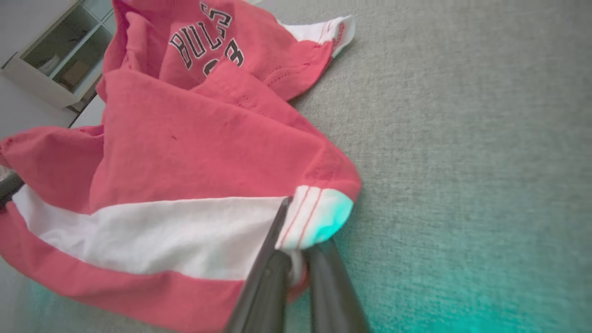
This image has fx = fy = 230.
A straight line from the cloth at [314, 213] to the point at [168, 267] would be 7.4 centimetres long.
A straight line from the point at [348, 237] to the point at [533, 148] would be 7.1 centimetres long.
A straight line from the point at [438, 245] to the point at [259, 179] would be 7.4 centimetres long.
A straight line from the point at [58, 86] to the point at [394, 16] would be 208.5 centimetres long.
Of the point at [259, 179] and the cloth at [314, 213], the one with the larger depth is the point at [259, 179].
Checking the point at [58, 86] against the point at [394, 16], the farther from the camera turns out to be the point at [58, 86].
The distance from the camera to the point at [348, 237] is 9.0 centimetres.
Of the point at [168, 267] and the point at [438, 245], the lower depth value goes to the point at [438, 245].
